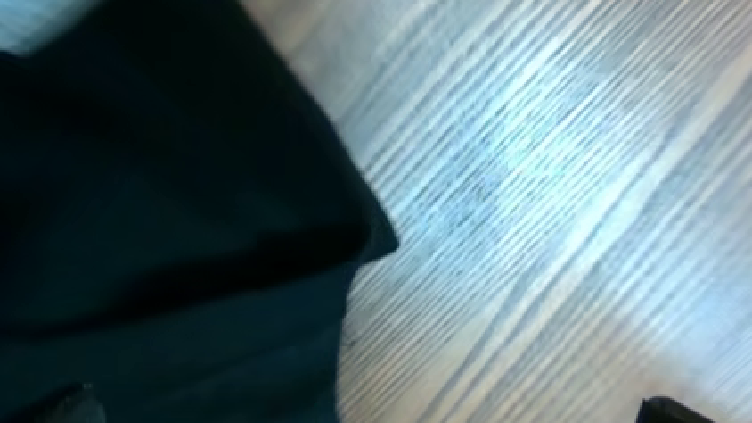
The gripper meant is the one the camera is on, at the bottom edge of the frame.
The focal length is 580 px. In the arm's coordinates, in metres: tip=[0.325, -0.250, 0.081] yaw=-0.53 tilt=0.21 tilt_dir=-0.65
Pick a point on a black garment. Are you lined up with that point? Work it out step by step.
Black garment: pixel (91, 213)
Going straight down, the gripper lands at: (309, 196)
Gap right in the image ≈ -0.059 m
Gap up in the image ≈ 0.001 m
Image right, in the arm's axes = (cos(yaw), sin(yaw)) = (cos(-0.53), sin(-0.53)) = (0.863, -0.506)
Image up, in the arm's axes = (-sin(yaw), cos(yaw)) = (0.506, 0.863)
Move = gap right × image right + gap up × image up = -0.059 × (0.863, -0.506) + 0.001 × (0.506, 0.863) = (-0.050, 0.031) m
Target = tip + move = (0.325, -0.250) + (-0.050, 0.031) = (0.275, -0.219) m
Length of the move = √((-0.050)² + 0.031²) = 0.059 m
Lined up (within 0.02 m)? 0.059 ≥ 0.02, so no
